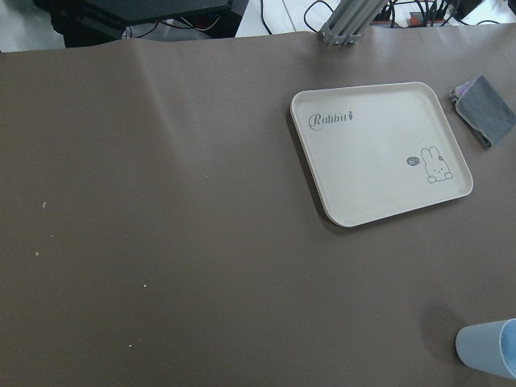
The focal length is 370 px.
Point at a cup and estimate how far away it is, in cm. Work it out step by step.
Position in the image: (486, 346)
Endpoints: (485, 323), (485, 371)
Span in the image = 371 − 323 = 48 px
Real span ≈ 6.1 cm
Distance from the camera = focal length × real span / span in the image = 370 × 6.1 / 48 = 47.0 cm
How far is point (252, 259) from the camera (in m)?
0.48
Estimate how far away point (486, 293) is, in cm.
59.6
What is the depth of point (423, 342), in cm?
52.9
